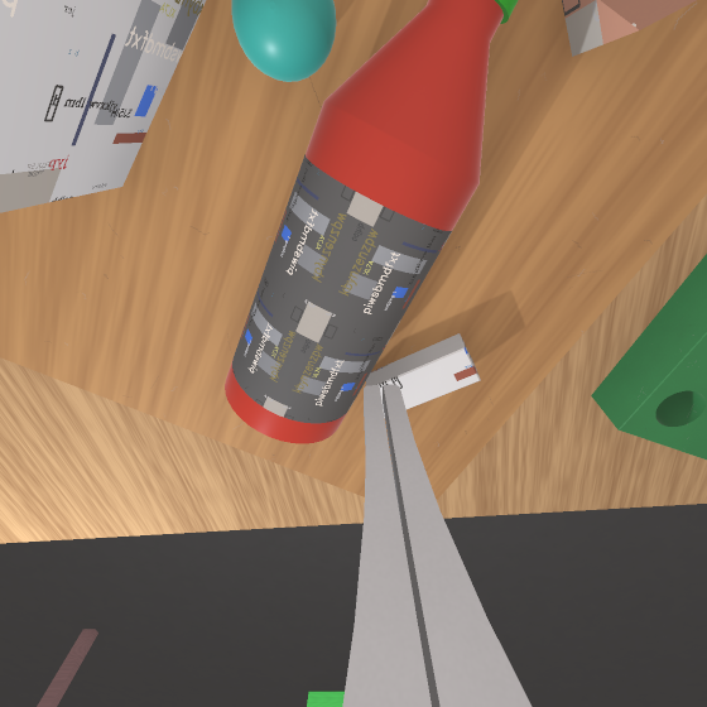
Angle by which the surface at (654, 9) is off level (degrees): 58
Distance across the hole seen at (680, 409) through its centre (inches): 1
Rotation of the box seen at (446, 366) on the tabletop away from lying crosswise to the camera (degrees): 29
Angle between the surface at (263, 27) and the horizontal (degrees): 21
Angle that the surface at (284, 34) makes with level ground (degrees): 24
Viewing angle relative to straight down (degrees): 30
